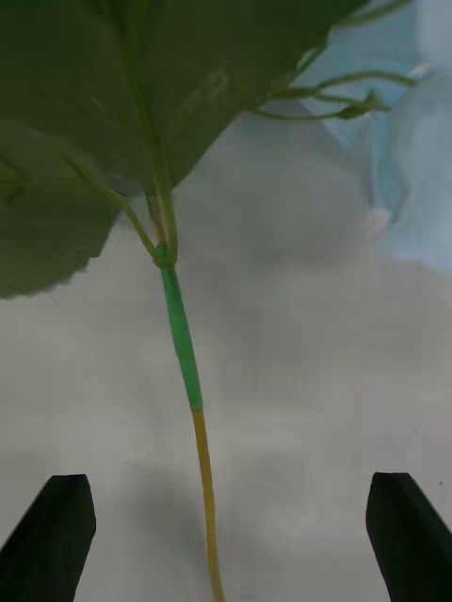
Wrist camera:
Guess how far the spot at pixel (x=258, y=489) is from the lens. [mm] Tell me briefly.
Seen from the camera, the spot at pixel (x=258, y=489) lies at a depth of 131 mm.
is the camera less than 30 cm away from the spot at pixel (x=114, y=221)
Yes.
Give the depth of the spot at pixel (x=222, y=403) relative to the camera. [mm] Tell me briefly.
The spot at pixel (x=222, y=403) is at a depth of 129 mm.
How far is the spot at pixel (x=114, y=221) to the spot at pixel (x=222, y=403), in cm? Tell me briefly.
distance from the spot at pixel (x=114, y=221) to the spot at pixel (x=222, y=403) is roughly 7.3 cm
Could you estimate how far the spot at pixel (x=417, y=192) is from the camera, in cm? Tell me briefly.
The camera sees the spot at pixel (x=417, y=192) at a depth of 12.2 cm.
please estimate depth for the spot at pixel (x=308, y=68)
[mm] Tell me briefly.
The spot at pixel (x=308, y=68) appears at a camera distance of 122 mm.
